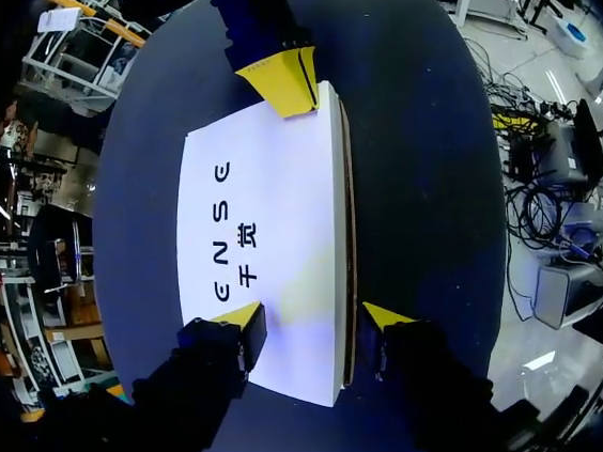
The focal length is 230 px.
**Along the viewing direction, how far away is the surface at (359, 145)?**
16.1cm

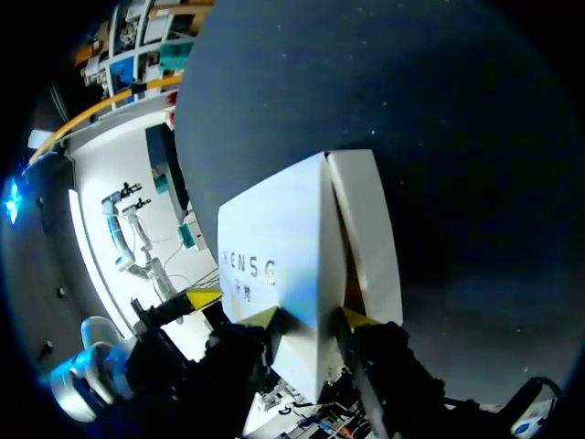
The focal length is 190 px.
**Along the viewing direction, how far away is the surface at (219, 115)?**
22.5cm

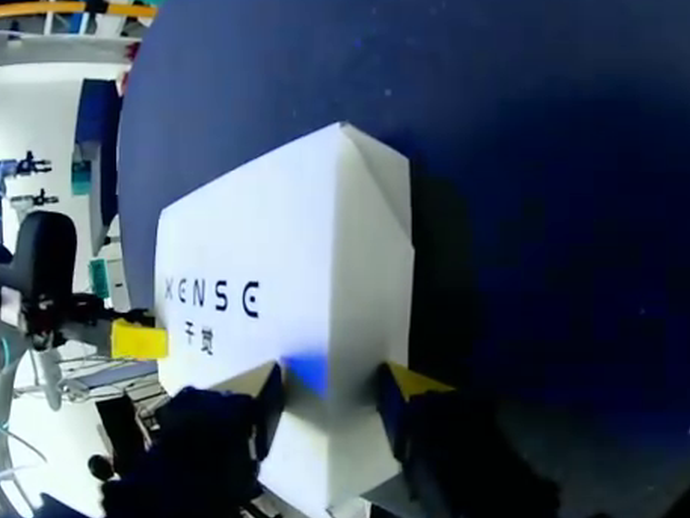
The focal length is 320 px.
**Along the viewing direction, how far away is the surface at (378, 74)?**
13.0cm

